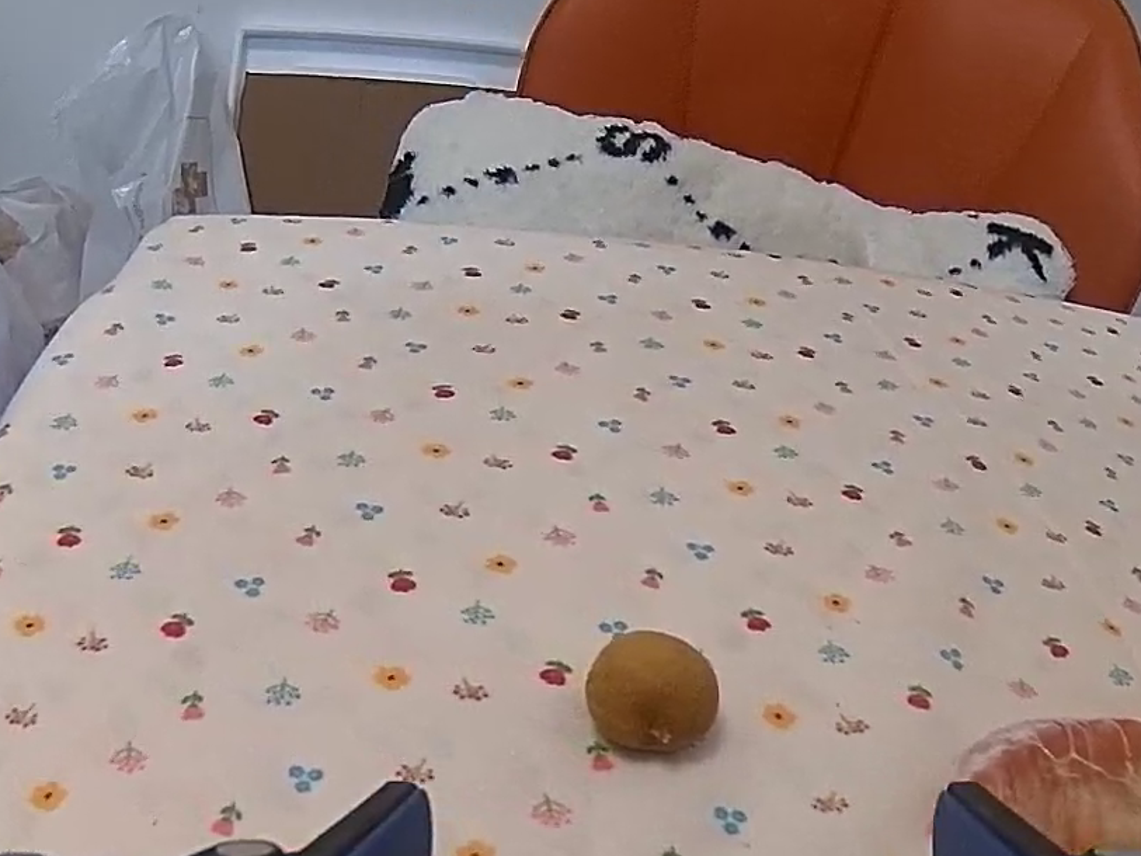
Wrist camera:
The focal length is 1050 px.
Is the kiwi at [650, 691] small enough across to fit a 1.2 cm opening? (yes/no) No.
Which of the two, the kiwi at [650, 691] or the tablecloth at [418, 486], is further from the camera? The tablecloth.
